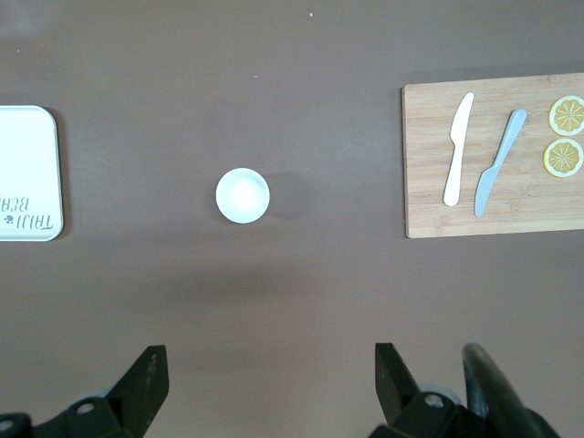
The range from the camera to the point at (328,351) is 24 in.
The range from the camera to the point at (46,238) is 23 in.
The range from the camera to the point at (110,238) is 23 in.
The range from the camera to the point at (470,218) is 22 in.
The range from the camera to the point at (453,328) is 23 in.
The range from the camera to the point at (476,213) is 22 in.
